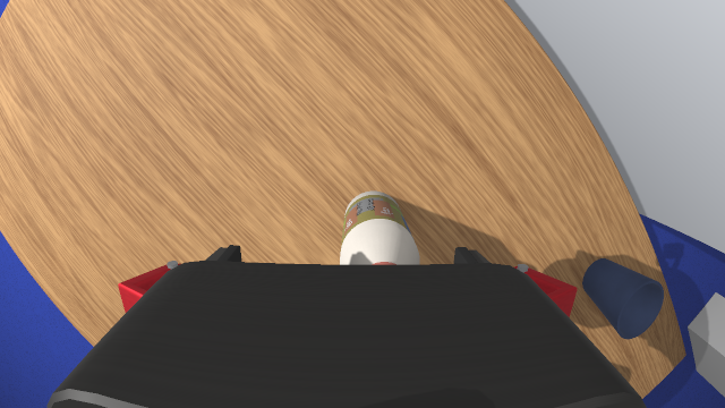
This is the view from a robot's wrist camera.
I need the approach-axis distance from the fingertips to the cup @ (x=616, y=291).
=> 95mm
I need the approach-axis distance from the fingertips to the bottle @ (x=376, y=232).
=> 59mm
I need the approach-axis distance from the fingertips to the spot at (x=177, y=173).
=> 170mm
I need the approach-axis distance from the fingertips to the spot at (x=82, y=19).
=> 174mm
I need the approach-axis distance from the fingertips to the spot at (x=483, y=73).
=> 166mm
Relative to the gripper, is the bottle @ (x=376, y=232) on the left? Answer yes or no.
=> no
